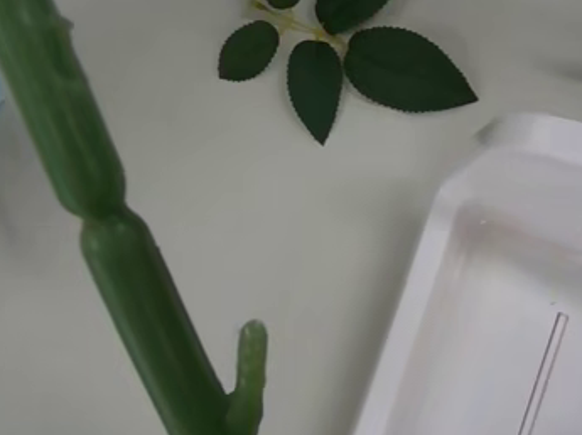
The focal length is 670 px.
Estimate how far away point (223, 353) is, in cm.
36.8
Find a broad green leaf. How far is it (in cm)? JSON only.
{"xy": [385, 64], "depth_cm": 36.3}
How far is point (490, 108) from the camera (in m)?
0.350
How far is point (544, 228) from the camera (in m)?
0.299
